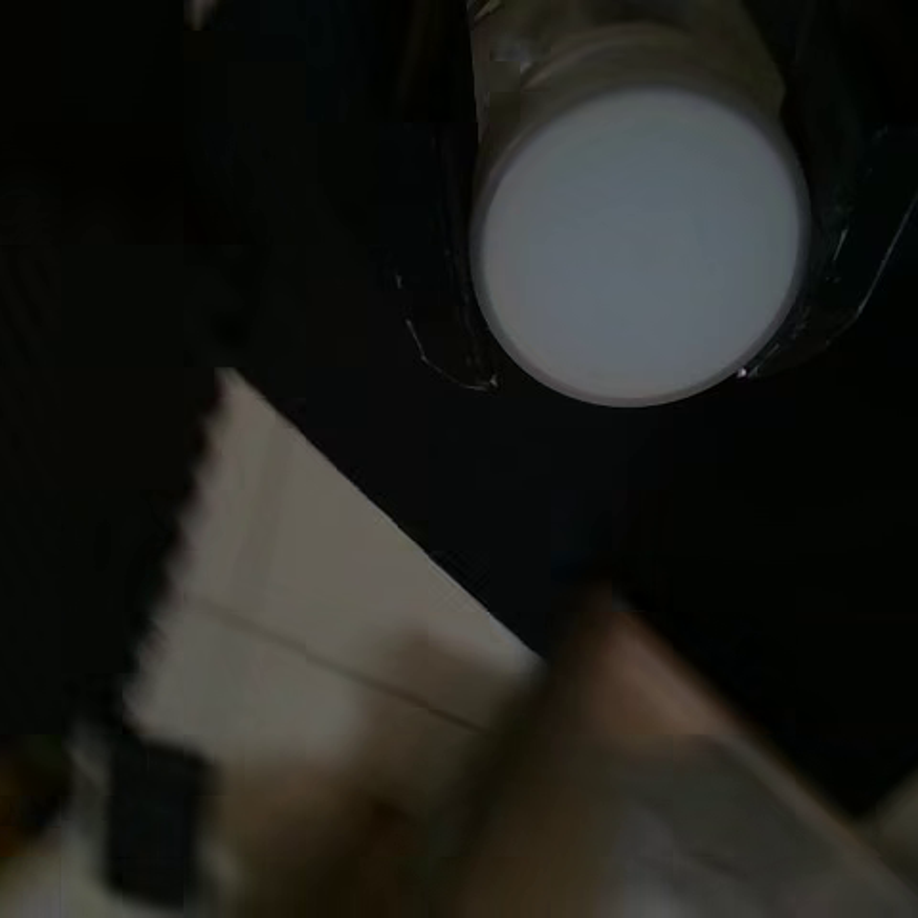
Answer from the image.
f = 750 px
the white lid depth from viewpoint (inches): 2.8
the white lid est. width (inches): 1.2
